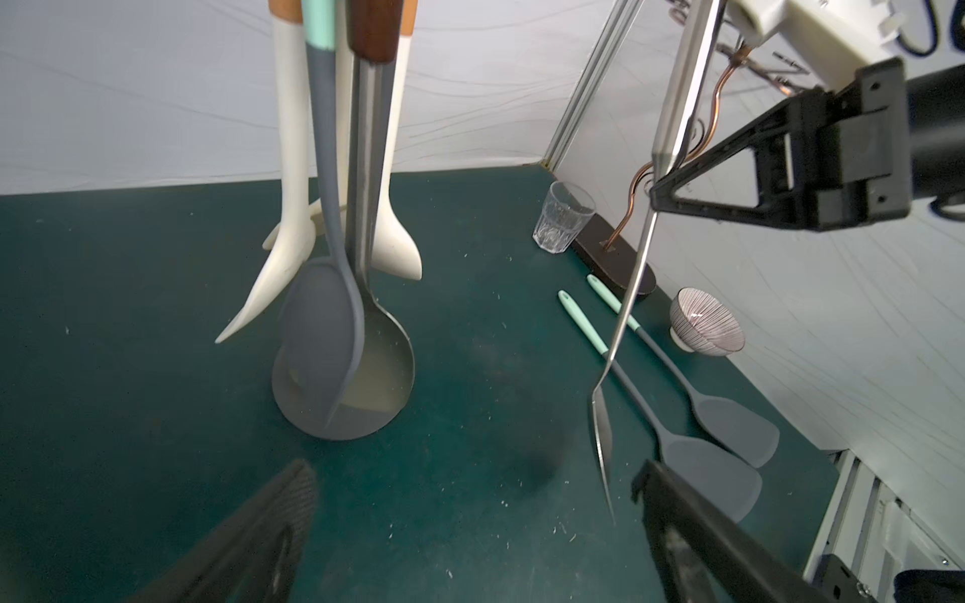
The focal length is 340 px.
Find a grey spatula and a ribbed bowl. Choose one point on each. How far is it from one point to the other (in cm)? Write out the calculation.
Grey spatula: pixel (708, 468), depth ~ 38.6 cm
Ribbed bowl: pixel (711, 317), depth ~ 54.4 cm
Offset across the image ~ 18.8 cm
Depth offset = 54.4 - 38.6 = 15.8 cm
Straight-line distance = sqrt(offset across the image**2 + depth offset**2) = sqrt(18.8**2 + 15.8**2) = 24.6 cm
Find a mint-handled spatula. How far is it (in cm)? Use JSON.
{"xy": [739, 428], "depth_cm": 43.7}
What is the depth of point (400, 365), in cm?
26.8
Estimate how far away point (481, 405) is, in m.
0.375
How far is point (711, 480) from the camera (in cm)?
37.4
